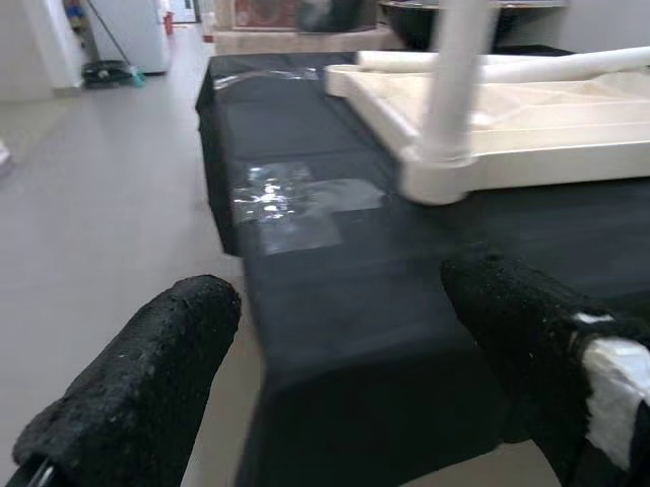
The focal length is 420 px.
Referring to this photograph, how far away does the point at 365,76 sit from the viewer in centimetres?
53.5

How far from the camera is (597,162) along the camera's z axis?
0.333m

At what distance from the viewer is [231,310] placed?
101mm

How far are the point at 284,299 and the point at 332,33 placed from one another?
109.7cm

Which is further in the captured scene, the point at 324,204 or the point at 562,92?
the point at 562,92

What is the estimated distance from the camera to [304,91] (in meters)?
0.585

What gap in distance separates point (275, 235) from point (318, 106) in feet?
1.000

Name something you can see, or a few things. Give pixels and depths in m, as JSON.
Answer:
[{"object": "upturned white tabletop", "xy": [528, 113], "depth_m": 0.435}, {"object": "black-covered desk", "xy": [335, 294], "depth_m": 0.234}]

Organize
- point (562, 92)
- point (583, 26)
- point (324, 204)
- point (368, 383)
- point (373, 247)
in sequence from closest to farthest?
point (368, 383), point (373, 247), point (324, 204), point (562, 92), point (583, 26)

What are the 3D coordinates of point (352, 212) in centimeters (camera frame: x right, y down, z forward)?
(1.7, -2.3, 30.9)

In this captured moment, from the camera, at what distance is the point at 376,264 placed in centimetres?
25.7

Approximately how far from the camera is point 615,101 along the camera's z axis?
47.6 centimetres

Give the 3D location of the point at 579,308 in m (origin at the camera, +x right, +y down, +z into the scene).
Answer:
(0.040, 0.011, 0.066)

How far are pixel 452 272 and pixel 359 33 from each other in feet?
3.960

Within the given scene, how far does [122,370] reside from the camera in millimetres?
62

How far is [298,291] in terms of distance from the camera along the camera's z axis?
0.236 metres

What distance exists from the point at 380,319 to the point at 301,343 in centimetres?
4.4

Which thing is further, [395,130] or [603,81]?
[603,81]
